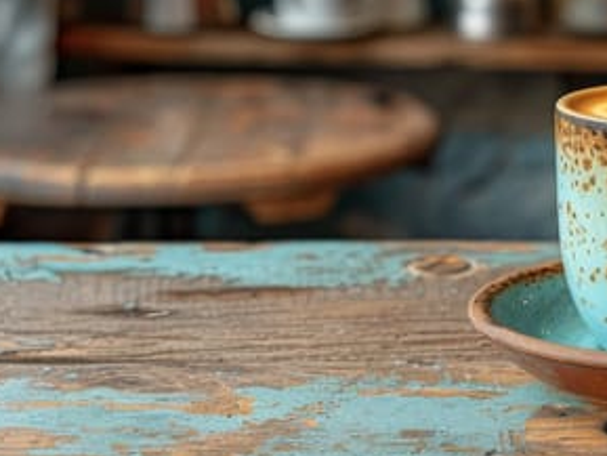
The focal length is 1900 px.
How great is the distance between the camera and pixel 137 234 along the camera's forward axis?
2.86 meters

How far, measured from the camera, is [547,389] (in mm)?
792

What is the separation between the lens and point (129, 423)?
2.48ft

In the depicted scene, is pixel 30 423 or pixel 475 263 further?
pixel 475 263

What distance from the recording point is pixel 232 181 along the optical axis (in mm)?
2260

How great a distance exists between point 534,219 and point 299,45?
0.76 metres

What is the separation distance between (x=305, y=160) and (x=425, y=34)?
1.30 metres

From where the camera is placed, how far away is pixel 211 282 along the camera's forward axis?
98 centimetres

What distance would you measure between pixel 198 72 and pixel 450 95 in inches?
20.5

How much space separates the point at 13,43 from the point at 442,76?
1215mm

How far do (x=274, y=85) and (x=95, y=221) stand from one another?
1.56ft

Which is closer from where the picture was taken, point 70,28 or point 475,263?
point 475,263

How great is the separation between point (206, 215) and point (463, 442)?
3.03m

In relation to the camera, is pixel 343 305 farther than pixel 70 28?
No

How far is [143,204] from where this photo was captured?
7.43 ft

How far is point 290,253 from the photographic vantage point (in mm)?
1043

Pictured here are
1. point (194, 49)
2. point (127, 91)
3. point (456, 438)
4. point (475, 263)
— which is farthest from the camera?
point (194, 49)

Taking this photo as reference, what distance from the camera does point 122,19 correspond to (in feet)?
12.4

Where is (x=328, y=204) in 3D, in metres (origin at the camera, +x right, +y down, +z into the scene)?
(0.03, -0.03, 2.42)

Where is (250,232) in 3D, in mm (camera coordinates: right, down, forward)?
(-104, 8, 3776)

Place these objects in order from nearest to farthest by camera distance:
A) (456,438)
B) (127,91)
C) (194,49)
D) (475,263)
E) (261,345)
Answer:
1. (456,438)
2. (261,345)
3. (475,263)
4. (127,91)
5. (194,49)

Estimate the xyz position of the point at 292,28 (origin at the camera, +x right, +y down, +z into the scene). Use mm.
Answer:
(-19, -355, 3383)

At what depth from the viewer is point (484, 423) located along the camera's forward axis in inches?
29.5
